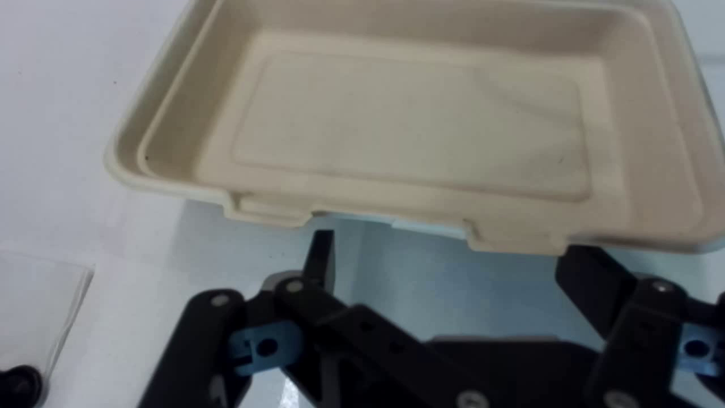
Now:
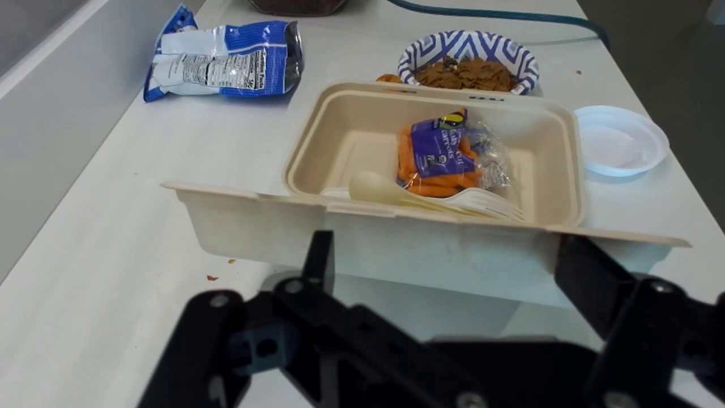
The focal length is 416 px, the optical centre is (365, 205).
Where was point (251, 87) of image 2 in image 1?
out of view
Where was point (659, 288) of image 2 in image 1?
on the gripper
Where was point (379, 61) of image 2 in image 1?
out of view
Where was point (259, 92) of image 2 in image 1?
out of view
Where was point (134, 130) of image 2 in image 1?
out of view
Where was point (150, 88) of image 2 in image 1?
out of view
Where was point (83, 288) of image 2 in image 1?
out of view
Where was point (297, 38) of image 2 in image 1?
out of view
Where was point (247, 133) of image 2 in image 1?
out of view
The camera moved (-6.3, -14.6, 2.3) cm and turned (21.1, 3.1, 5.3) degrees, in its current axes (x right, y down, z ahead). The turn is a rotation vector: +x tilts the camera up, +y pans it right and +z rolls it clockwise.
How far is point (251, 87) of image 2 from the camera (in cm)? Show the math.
In image 1: out of view, so can't triangulate
Depth by eye ~ 46.5 cm
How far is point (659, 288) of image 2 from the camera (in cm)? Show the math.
In image 1: it moves with the camera, so can't triangulate
Depth by eye ~ 11.5 cm
